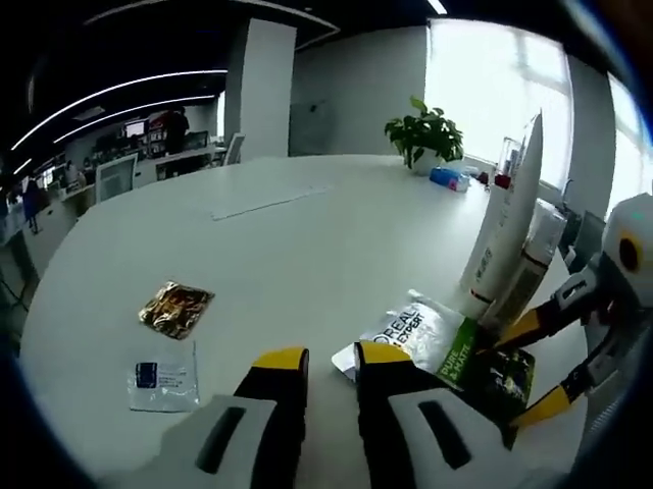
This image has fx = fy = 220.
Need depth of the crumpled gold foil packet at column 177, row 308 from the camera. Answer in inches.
Roughly 6.2 in from the viewpoint.
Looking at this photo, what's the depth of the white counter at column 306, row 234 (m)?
That's 0.300 m.
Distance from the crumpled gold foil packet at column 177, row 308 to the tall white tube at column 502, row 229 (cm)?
About 28.1 cm.
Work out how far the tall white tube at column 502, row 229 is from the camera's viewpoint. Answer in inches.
It's about 4.8 in away.
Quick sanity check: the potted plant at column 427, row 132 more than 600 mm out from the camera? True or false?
true
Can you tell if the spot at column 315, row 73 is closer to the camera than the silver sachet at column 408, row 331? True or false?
false
